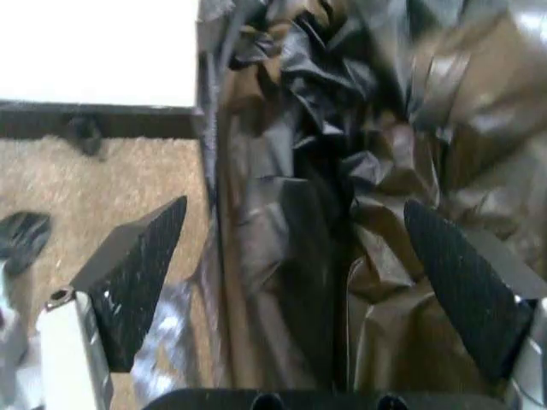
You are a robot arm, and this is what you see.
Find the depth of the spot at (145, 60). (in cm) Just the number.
35.5
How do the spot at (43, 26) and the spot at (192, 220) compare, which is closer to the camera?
spot at (43, 26)
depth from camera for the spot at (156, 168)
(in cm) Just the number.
42.5
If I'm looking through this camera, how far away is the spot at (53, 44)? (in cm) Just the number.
31.7
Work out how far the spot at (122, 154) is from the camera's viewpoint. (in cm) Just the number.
42.0
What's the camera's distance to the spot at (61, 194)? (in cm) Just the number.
38.0
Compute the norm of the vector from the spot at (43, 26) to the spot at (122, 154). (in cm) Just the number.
14.9
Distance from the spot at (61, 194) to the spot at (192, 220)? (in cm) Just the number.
17.8
